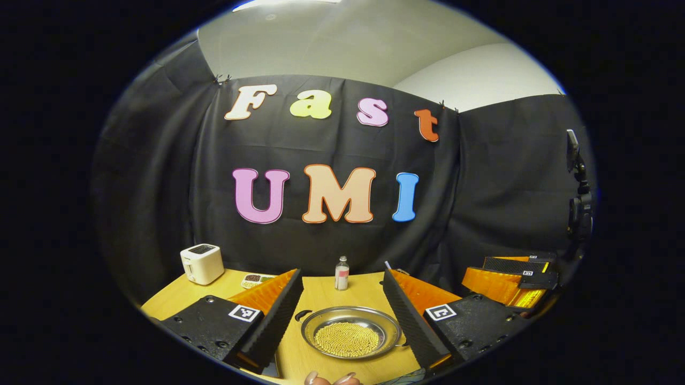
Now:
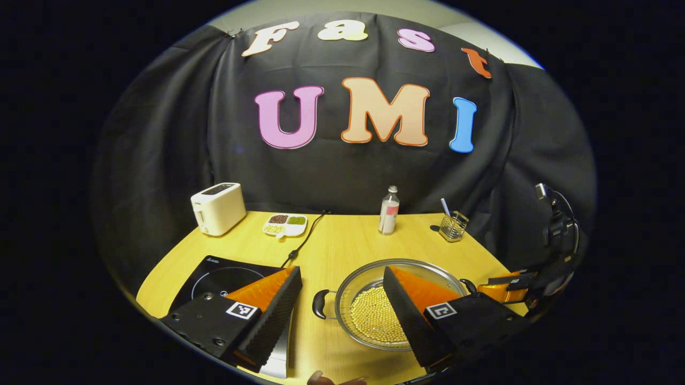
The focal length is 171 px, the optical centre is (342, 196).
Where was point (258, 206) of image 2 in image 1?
[233, 265]
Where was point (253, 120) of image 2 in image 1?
[230, 191]
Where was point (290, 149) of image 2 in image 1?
[261, 224]
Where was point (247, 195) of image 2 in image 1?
[225, 256]
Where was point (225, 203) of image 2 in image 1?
[209, 261]
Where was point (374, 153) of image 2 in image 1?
[329, 229]
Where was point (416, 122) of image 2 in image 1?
[363, 203]
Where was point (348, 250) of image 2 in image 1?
[309, 304]
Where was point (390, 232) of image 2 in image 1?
[344, 288]
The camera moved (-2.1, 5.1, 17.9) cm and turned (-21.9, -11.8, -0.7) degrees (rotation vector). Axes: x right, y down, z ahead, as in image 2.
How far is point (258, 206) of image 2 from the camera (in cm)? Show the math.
Same point in image 1: (233, 265)
Lens distortion: too large to triangulate
Depth ≈ 78.1 cm
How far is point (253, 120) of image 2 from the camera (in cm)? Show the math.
Same point in image 1: (230, 191)
Lens distortion: too large to triangulate
Depth ≈ 60.9 cm
